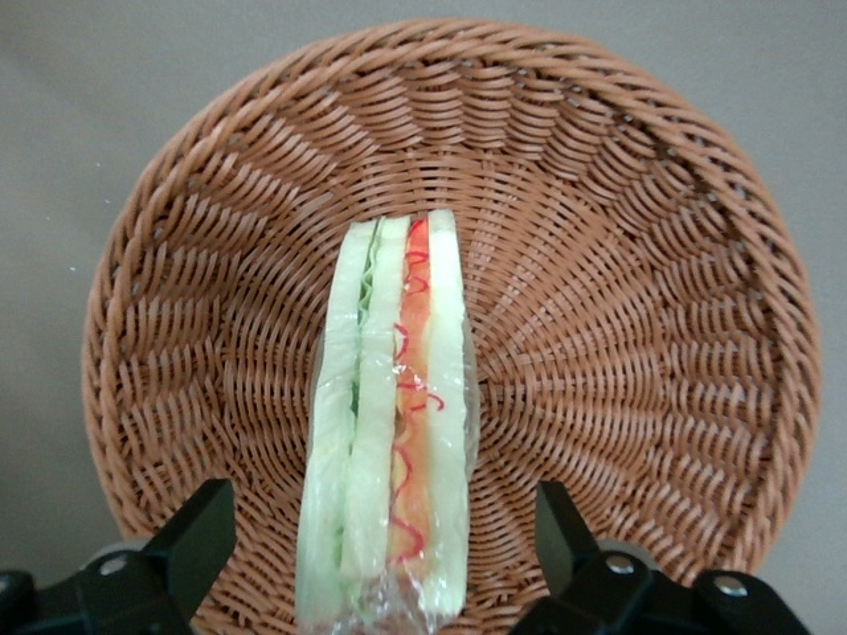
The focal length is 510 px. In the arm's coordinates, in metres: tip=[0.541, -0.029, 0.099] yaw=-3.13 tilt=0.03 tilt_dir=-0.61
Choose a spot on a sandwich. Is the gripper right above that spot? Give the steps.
Sandwich: at (391, 451)
Spot straight below the gripper: (389, 488)
Gap right in the picture ≈ 0.001 m
Gap up in the picture ≈ 0.015 m
Picture right, in the arm's axes = (cos(yaw), sin(yaw)) = (cos(-3.13), sin(-3.13)) = (-1.000, -0.012)
Picture up, in the arm's axes = (-sin(yaw), cos(yaw)) = (0.012, -1.000)
Move = gap right × picture right + gap up × picture up = 0.001 × (-1.000, -0.012) + 0.015 × (0.012, -1.000) = (-0.001, -0.015) m
New position = tip + move = (0.541, -0.029) + (-0.001, -0.015) = (0.540, -0.044) m
Distance to move = √((-0.001)² + (-0.015)²) = 0.015 m
Lined up (within 0.02 m)? 0.015 < 0.02, so yes
